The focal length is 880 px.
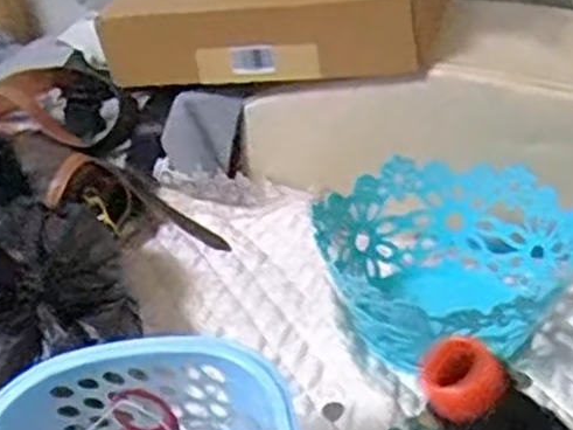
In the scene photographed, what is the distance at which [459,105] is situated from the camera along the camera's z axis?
36.91 inches

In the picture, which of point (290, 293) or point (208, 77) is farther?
point (208, 77)

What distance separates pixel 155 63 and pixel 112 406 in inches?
19.32

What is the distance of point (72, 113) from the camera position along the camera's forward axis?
107.3 cm

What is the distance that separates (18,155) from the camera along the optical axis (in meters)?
0.917

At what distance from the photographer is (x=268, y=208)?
39.32 inches

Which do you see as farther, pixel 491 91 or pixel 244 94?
pixel 244 94

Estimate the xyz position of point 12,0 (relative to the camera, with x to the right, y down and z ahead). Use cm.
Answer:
(-41.4, -32.3, 135.5)

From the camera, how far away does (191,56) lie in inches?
38.53

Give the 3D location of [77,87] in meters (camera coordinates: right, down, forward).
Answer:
(-0.252, -0.154, 1.075)

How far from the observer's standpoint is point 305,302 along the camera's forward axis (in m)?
0.861

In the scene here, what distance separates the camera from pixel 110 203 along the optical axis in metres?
0.965

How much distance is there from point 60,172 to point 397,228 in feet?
1.162

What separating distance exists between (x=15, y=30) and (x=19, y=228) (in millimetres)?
712

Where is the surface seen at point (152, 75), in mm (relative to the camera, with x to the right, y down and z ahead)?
(-152, -157, 1006)

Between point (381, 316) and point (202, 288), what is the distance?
242 millimetres

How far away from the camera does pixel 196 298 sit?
2.901 feet

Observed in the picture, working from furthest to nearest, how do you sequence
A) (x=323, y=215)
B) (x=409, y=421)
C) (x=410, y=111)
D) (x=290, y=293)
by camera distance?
(x=410, y=111)
(x=290, y=293)
(x=323, y=215)
(x=409, y=421)

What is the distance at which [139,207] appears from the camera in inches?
39.17

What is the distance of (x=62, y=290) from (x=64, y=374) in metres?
0.156

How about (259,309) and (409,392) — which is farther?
(259,309)

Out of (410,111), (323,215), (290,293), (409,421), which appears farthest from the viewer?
(410,111)

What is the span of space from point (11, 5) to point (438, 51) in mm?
724
